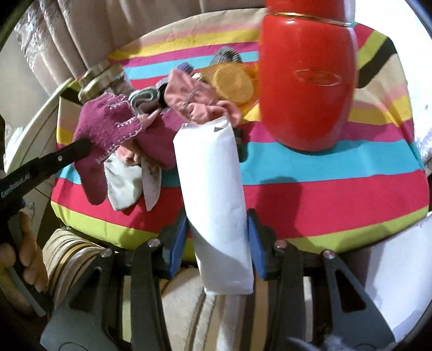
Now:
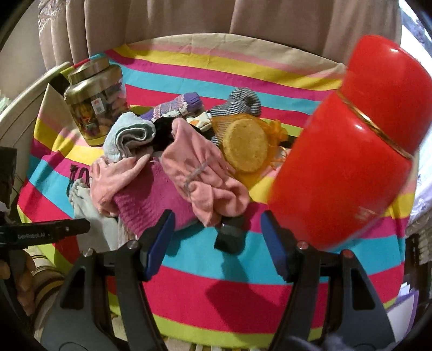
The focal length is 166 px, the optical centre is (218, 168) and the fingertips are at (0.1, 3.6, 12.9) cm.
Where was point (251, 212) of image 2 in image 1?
[249, 129]
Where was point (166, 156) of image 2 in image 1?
[167, 92]
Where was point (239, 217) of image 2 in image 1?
[236, 129]
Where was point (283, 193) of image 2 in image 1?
[266, 105]
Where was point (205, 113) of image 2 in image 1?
[197, 73]
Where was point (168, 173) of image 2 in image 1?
[171, 104]
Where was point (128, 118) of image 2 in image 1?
[137, 93]
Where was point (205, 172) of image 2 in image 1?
[197, 94]
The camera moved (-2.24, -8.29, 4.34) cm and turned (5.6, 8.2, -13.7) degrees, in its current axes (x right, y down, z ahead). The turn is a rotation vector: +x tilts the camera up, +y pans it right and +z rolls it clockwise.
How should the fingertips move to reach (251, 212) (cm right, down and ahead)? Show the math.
Same point in image 1: (249, 129)
Lens distortion: small
Corrected for the turn = (249, 129) rotated by (-5.6, -8.2, 13.7) degrees = (231, 152)
Disparity in y = 152 − 212 = -60 px
Pixels from centre = 152 − 168 = -16 px
Depth = (focal length × move down − pixels from centre × move ahead) ÷ disparity = (166 × (-8.29) − (-16) × 4.34) ÷ (-60) = (-1376.14 − (-69.44)) ÷ (-60) = -1306.7 ÷ (-60) = 21.8 cm
Right of the camera ≈ 4.6 cm
Down from the camera ≈ 6.1 cm
Offset = (right, down, depth) − fingertips = (4.6, 6.1, 21.8) − (0.1, 3.6, 12.9) = (4.5, 2.5, 8.9) cm
Would closing now pinch that exact spot? no
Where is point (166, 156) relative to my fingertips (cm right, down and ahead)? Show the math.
Same point in image 1: (167, 92)
Lens distortion: too large to triangulate
Estimated depth ≈ 14.6 cm
Right of the camera = (x − centre x) × depth ÷ focal length = (166 − 218) × 14.6 ÷ 166 = -4.6 cm
Down from the camera = (y − centre y) × depth ÷ focal length = (156 − 168) × 14.6 ÷ 166 = -1.1 cm
Offset = (right, down, depth) − fingertips = (-4.6, -1.1, 14.6) − (0.1, 3.6, 12.9) = (-4.7, -4.7, 1.7) cm
Would closing now pinch that exact spot? no
